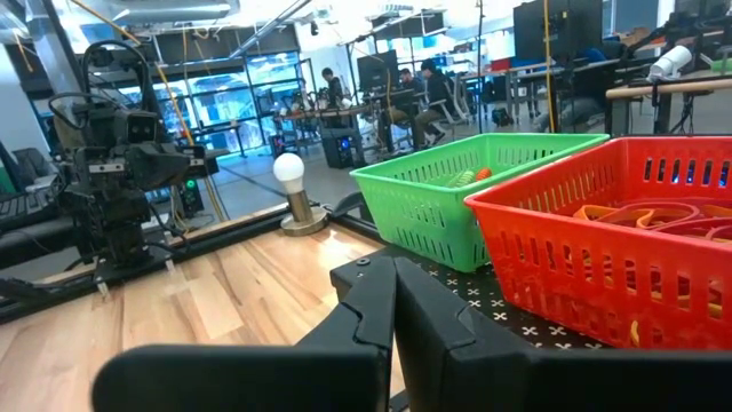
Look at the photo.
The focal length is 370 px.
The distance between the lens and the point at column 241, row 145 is 559.0 cm.
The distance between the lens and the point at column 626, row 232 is 11.9 cm.
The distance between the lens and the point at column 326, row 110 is 531.8 cm.
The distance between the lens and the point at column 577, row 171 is 21.5 cm.
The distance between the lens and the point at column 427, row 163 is 30.5 cm.
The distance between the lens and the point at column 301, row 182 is 72.5 cm.
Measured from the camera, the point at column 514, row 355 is 4.0 cm away.
